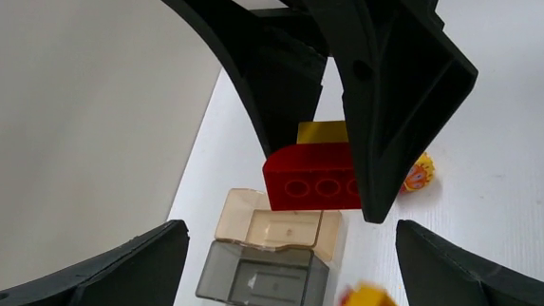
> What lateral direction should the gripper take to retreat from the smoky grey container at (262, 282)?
Right.
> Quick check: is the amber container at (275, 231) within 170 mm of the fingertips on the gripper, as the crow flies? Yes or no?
No.
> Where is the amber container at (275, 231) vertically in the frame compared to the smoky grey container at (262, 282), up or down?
Up.
